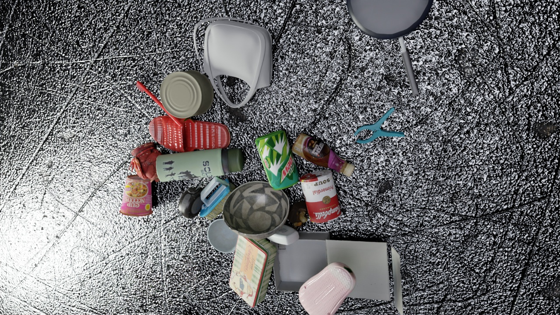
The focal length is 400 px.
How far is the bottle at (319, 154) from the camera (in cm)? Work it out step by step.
Opposite edges: (294, 141), (353, 170)
Physical size ≈ 17.0 cm
Size in pixels = √((353 - 294)² + (170 - 141)²) = 66 px
Depth = focal length · physical size / size in pixels = 400 · 17.0 / 66 = 103.0 cm
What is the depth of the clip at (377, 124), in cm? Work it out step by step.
Opposite edges: (356, 142), (394, 108)
Physical size ≈ 12.8 cm
Size in pixels = √((394 - 356)² + (142 - 108)²) = 51 px
Depth = focal length · physical size / size in pixels = 400 · 12.8 / 51 = 100.4 cm
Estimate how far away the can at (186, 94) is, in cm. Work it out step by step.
Opposite edges: (159, 94), (213, 94)
Physical size ≈ 14.7 cm
Size in pixels = 213 - 159 = 54 px
Depth = focal length · physical size / size in pixels = 400 · 14.7 / 54 = 108.9 cm
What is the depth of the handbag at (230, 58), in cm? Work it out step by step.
Opposite edges: (232, 18), (233, 108)
Physical size ≈ 23.7 cm
Size in pixels = √((233 - 232)² + (108 - 18)²) = 90 px
Depth = focal length · physical size / size in pixels = 400 · 23.7 / 90 = 105.3 cm
